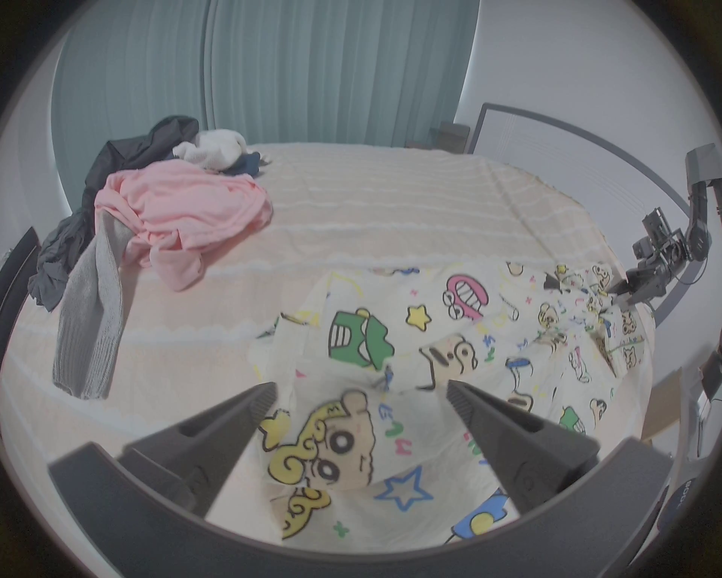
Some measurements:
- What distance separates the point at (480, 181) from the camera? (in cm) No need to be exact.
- about 58 centimetres
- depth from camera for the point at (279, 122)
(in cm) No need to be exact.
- about 93 centimetres
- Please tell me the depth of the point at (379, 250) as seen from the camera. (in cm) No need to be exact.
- about 23 centimetres
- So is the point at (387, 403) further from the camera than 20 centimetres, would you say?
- no
